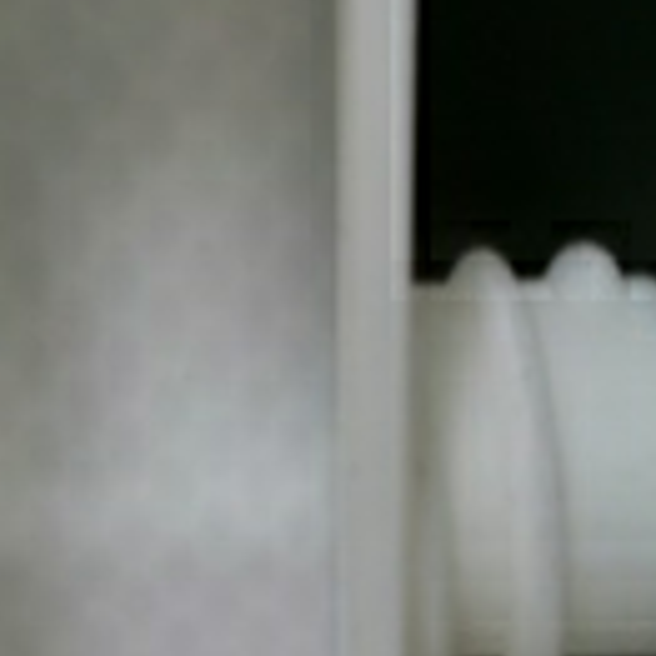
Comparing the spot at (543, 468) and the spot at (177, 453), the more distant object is the spot at (177, 453).
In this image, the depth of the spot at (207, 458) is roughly 10.4 cm.
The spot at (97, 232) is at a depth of 9.8 cm.
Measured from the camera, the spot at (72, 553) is 10.6 cm away.
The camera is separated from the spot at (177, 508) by 10.6 cm.
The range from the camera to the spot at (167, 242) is 9.9 cm.
